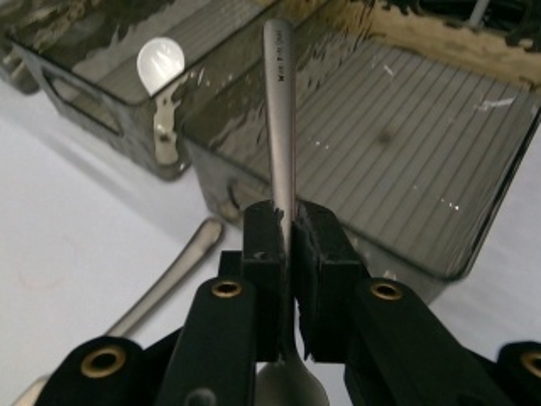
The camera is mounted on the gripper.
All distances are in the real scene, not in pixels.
dist point <315, 259> to point <418, 356>?
Answer: That's roughly 1.1 in.
depth of point <506, 389>
Answer: 2.2 in or so.
What's the distance from my viewpoint to point <315, 259>?
Answer: Estimated at 3.0 in.
Say how far point <129, 49> is from point <278, 295>.
Answer: I'd say 14.3 in.
I want to know how far point <163, 356> is from the camera.
Answer: Approximately 2.5 in.
Distance, point <163, 356> to point <506, 389>?
Answer: Looks like 2.1 in.
Note to self: check how much farther point <129, 49> is from the camera than point <418, 356>.
Answer: That's about 12.0 in.
